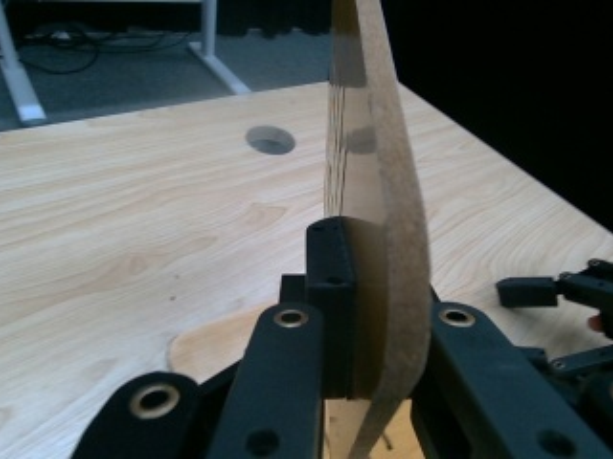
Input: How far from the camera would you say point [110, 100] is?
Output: 1435 mm
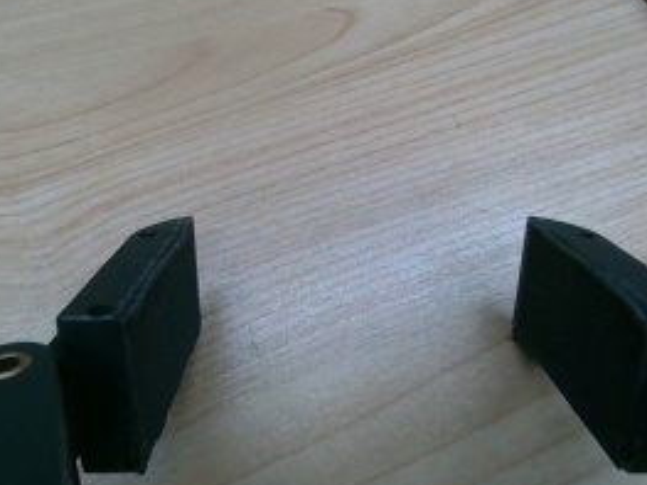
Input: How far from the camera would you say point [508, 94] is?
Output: 136 mm
